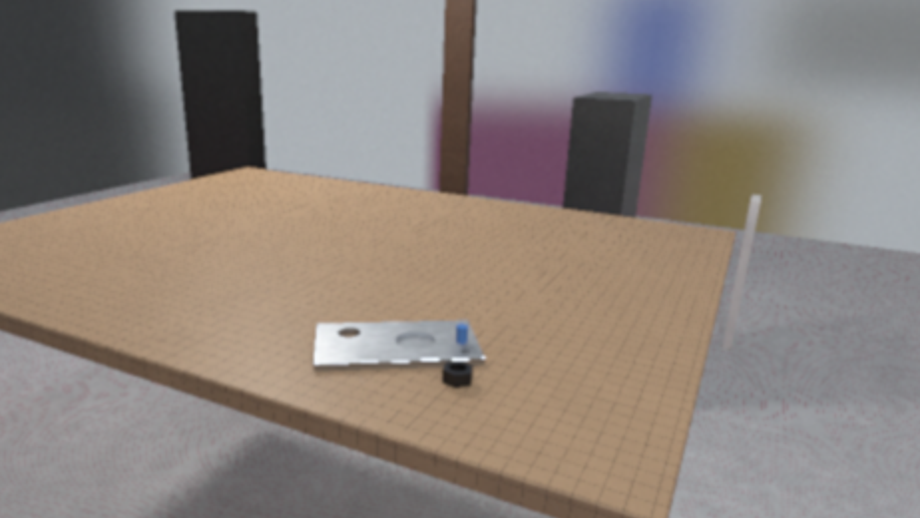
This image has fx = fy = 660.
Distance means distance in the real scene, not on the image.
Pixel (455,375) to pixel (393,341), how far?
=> 4.7 inches.
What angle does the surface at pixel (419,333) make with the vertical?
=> 83 degrees.
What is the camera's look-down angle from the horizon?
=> 18 degrees.
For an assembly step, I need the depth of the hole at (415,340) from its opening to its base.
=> 0.2 inches.
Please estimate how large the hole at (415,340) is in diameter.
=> 2.0 inches.
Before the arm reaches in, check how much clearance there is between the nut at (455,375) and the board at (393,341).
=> 0.6 inches.
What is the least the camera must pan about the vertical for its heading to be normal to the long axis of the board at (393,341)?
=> 10 degrees.
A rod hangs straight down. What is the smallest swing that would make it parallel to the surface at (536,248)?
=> 90 degrees.
